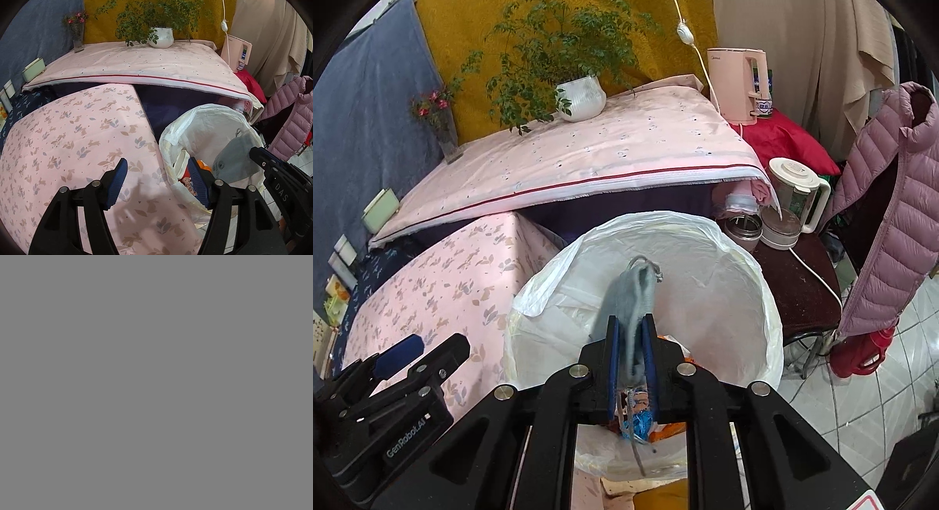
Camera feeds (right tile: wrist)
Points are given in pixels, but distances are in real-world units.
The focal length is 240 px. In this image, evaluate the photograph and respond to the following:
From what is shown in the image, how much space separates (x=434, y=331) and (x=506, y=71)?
0.652 meters

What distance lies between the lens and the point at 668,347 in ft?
0.305

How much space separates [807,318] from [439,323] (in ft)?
2.293

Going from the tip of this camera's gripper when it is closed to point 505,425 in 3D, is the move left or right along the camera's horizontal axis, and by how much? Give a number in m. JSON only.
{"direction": "left", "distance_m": 0.036}

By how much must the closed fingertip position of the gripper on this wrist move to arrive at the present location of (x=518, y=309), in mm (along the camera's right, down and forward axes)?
(-111, 10, 96)

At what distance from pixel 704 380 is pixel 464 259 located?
407 millimetres

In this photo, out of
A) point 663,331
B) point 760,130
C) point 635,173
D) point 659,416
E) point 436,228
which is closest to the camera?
point 659,416

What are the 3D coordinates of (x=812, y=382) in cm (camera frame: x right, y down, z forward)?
(72.8, 46.9, 66.0)

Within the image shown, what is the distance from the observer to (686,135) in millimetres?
414

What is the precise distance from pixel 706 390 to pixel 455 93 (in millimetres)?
1376

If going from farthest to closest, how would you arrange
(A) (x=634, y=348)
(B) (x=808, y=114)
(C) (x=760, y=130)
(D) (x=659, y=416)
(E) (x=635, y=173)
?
(B) (x=808, y=114) > (C) (x=760, y=130) > (E) (x=635, y=173) > (A) (x=634, y=348) > (D) (x=659, y=416)

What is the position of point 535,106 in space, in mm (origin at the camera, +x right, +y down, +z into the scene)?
(-274, -467, 576)

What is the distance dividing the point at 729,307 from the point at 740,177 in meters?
0.183

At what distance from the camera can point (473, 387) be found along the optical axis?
189mm

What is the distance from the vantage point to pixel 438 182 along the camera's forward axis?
0.679m

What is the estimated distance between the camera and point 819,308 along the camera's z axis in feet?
1.428

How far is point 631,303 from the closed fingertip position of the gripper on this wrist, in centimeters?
1.7

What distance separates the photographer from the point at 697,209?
0.553m

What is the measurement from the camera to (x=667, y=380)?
7.5cm

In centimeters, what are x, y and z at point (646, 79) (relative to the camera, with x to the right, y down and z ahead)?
(7.0, -69.2, 72.4)

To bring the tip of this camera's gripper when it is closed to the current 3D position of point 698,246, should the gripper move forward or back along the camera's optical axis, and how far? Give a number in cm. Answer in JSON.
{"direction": "forward", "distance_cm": 12.7}

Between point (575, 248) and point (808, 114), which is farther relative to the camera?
point (808, 114)

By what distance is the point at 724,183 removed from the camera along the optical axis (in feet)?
1.154

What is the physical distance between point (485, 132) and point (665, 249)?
4.024ft

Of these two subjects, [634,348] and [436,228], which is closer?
[634,348]

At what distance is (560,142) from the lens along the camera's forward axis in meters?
0.529

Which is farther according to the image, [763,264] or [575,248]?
[763,264]
